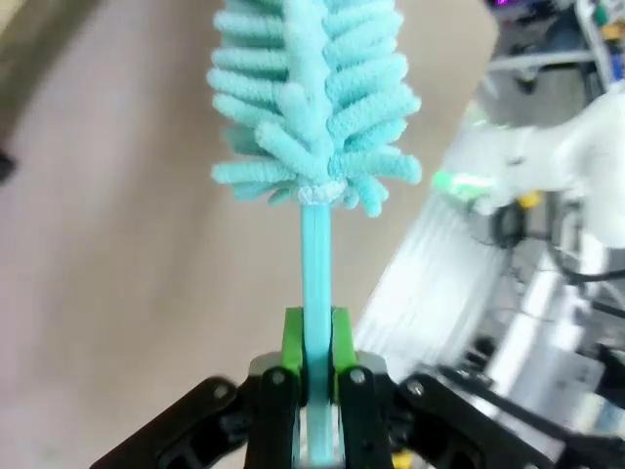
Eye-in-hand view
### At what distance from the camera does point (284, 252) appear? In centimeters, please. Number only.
38

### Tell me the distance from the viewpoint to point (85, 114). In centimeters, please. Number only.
26

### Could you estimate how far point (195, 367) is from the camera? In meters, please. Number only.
0.35

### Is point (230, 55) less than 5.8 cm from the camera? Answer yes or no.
no

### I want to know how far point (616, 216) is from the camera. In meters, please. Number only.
0.38

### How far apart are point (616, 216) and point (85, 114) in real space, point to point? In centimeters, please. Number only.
66

